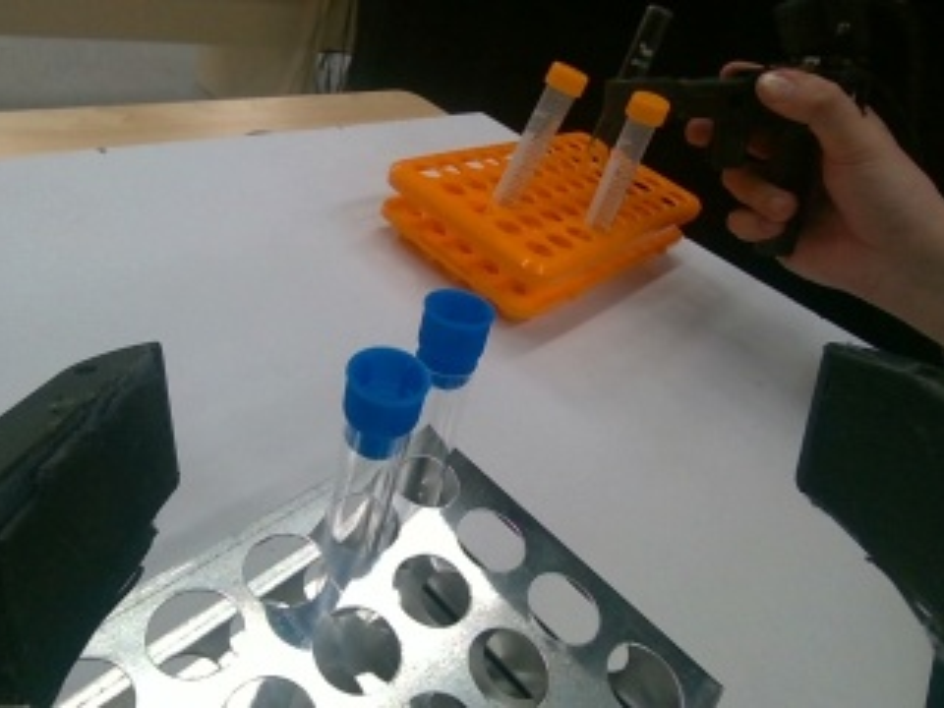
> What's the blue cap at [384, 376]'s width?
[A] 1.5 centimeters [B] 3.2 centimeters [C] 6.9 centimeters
A
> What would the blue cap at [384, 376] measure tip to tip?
2.3 centimeters
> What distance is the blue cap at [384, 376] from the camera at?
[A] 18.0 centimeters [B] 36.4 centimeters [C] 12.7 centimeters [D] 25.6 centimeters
C
